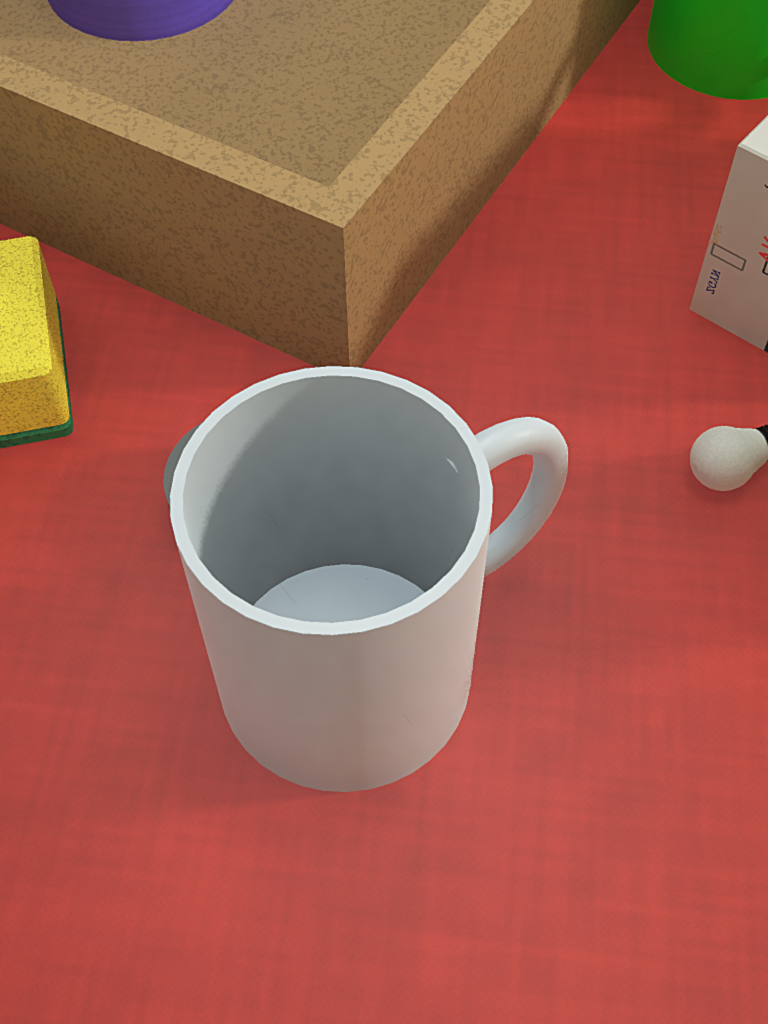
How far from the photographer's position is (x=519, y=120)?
19.05 inches

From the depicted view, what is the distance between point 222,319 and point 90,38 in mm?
179

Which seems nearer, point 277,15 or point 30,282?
point 30,282

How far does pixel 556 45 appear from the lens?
48.5cm

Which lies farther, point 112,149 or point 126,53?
point 126,53

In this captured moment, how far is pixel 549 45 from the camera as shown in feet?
1.56

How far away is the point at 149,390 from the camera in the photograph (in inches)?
17.34

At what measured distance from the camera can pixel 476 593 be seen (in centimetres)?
30.8

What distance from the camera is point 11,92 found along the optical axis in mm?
416

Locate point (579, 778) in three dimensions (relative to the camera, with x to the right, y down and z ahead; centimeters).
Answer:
(5.7, 7.8, 36.1)

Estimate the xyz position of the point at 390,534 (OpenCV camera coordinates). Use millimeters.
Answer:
(2, 7, 375)

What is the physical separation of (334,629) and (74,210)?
24.4cm

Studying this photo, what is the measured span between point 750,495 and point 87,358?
239mm

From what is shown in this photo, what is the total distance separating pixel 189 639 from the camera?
1.267ft

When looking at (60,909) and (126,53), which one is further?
(126,53)

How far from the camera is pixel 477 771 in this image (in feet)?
1.19

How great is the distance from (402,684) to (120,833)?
104 millimetres

